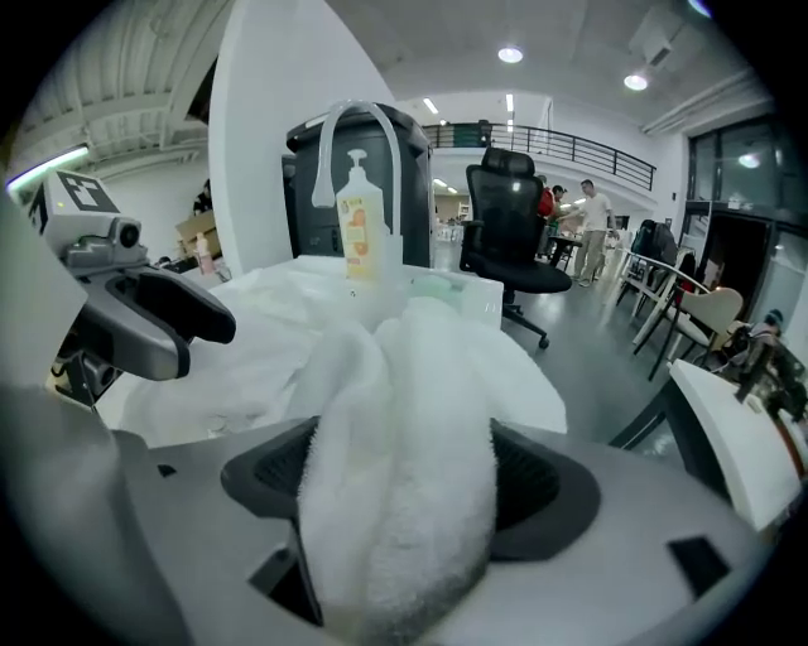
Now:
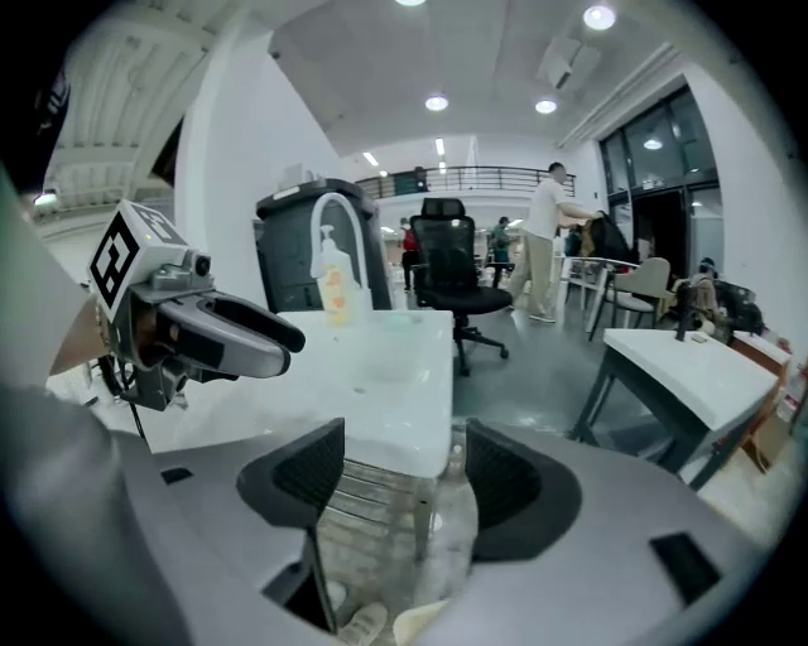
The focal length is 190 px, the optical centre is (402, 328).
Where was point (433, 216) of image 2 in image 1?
[495, 169]
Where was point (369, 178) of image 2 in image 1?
[427, 126]
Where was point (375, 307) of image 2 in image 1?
[406, 261]
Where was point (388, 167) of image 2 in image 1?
[449, 116]
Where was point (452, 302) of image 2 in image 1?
[502, 272]
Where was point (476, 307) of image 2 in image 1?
[529, 284]
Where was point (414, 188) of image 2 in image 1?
[476, 142]
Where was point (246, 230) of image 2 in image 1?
[273, 164]
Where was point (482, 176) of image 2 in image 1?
[554, 142]
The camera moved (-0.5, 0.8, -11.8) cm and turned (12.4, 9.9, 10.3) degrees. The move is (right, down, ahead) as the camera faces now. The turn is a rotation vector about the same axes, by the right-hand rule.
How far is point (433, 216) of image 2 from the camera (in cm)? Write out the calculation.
In image 1: (495, 169)
Lens distortion: too large to triangulate
Estimated depth ≈ 130.8 cm
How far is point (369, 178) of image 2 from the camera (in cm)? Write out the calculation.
In image 1: (427, 126)
Lens distortion: too large to triangulate
Estimated depth ≈ 499.2 cm
